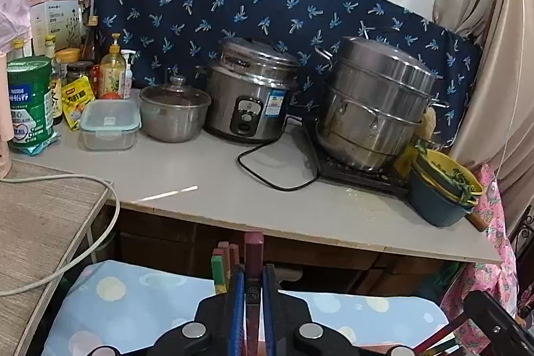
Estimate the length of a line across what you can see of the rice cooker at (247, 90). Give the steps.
Actual size ≈ 23.0 cm
Edges: (206, 85), (291, 96)
Size in the image = √((291 − 206)² + (96 − 85)²) = 86 px
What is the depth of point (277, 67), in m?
0.70
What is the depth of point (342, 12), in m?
0.81
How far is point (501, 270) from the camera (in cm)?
74.8
